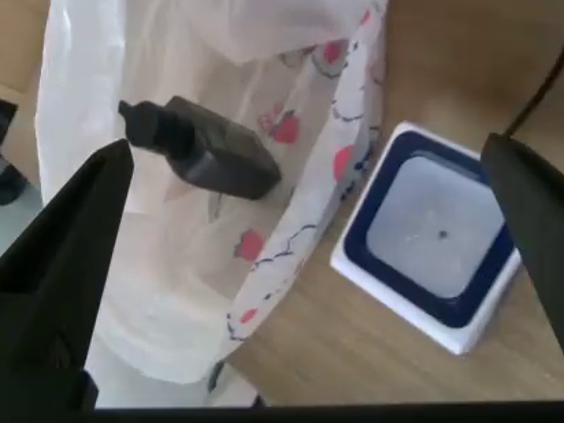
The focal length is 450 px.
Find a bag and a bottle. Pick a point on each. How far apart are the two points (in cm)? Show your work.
Bag: pixel (107, 93), depth: about 28.0 cm
Bottle: pixel (210, 148), depth: about 31.2 cm
Gap across the image: about 6.8 cm
Depth gap = 31.2 - 28.0 = 3.2 cm
Total distance = sqrt(gap across the image^2 + depth gap^2) = sqrt(6.8^2 + 3.2^2) = 7.5 cm
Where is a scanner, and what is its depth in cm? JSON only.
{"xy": [434, 238], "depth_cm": 25.6}
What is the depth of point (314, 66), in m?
0.385
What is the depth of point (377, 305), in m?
0.325
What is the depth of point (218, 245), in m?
0.391
